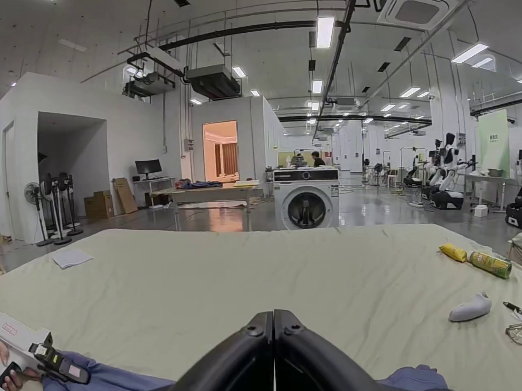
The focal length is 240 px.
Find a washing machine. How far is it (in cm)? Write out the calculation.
Location: (306, 191)
Edges: (274, 198), (338, 197)
Size in the image = sqrt((338 - 274)^2 + (198 - 197)^2) = 64 px
Physical size ≈ 58.2 cm
Distance from the camera = focal length * physical size / size in the image = 240 * 58.2 / 64 = 218.2 cm
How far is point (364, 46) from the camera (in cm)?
668.6
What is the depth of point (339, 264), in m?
0.735
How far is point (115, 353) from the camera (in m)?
0.332
